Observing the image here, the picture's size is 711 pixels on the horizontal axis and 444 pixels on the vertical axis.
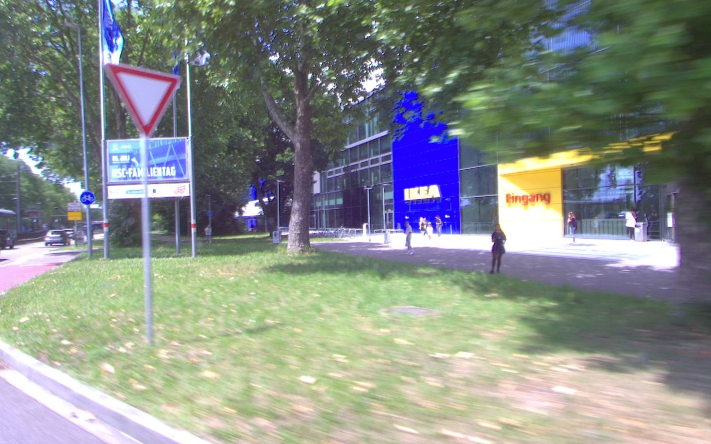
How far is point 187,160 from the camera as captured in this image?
17.2 metres

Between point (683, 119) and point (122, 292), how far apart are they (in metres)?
8.58

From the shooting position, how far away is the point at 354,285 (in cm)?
935

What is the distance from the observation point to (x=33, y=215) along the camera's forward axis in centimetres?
6559

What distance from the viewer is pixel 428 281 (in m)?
10.1

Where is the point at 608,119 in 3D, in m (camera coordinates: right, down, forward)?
(2.16, -0.84, 4.06)

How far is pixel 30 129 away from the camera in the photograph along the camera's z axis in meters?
27.1

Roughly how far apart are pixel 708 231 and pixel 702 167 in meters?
0.78

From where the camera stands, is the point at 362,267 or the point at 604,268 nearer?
the point at 362,267

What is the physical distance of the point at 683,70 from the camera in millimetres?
3703

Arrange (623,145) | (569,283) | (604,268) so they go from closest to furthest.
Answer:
(623,145)
(569,283)
(604,268)

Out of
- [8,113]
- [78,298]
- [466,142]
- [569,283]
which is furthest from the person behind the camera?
[8,113]

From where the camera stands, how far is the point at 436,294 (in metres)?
8.85

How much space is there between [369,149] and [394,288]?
45.4 metres

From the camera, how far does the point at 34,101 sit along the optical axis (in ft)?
82.7

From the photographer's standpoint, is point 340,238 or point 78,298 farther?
point 340,238

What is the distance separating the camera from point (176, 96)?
5.50m

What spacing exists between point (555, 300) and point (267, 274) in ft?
20.3

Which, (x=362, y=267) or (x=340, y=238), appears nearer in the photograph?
(x=362, y=267)

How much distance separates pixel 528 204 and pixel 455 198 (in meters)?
7.59

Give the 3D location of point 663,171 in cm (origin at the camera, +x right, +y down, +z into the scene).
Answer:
(265, -42, 411)

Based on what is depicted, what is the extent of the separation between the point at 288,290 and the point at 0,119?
23408 mm

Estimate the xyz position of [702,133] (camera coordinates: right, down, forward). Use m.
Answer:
(3.41, -0.84, 4.71)
